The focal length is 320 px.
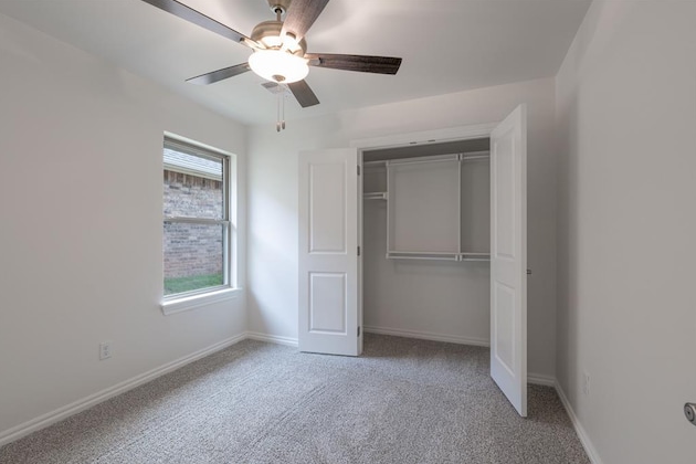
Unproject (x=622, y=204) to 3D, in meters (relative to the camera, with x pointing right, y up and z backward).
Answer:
(1.21, 0.12, -1.40)

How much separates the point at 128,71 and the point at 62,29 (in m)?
0.52

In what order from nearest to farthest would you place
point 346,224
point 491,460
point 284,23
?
point 284,23, point 491,460, point 346,224

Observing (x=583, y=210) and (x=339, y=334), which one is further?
(x=339, y=334)

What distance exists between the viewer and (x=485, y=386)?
2.54m

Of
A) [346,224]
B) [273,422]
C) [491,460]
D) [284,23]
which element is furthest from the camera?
[346,224]

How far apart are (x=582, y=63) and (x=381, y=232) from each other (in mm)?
2501

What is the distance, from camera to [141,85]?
262 cm

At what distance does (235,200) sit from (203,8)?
2.15 meters

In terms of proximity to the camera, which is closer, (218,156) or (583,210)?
(583,210)

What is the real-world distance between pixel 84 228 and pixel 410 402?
266 centimetres

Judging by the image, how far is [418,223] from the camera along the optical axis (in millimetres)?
3777

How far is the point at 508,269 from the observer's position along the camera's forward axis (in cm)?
231

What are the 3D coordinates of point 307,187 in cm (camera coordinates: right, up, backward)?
(-42, 47, -331)

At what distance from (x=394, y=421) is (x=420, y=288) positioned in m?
1.85

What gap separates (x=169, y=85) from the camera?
276 cm

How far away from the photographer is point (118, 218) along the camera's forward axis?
2.46 m

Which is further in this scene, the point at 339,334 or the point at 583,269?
the point at 339,334

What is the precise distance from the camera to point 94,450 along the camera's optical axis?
180 cm

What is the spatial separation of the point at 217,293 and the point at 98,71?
2.16 meters

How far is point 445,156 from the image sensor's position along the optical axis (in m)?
3.51

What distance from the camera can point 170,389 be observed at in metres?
2.51

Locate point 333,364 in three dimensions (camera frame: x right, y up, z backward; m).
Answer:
(-0.14, -1.26, -3.01)
